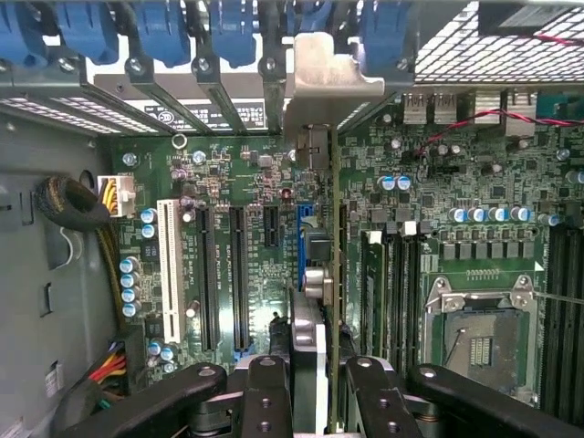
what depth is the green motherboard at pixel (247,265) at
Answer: 224 millimeters
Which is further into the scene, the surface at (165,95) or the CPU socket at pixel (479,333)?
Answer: the CPU socket at pixel (479,333)
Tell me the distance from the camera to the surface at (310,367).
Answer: 116 millimeters
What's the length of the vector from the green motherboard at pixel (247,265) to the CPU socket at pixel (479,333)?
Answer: 158 millimeters
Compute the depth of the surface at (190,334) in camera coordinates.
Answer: 226 millimeters
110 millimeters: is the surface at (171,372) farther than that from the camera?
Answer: yes
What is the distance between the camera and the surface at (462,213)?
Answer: 219 millimeters
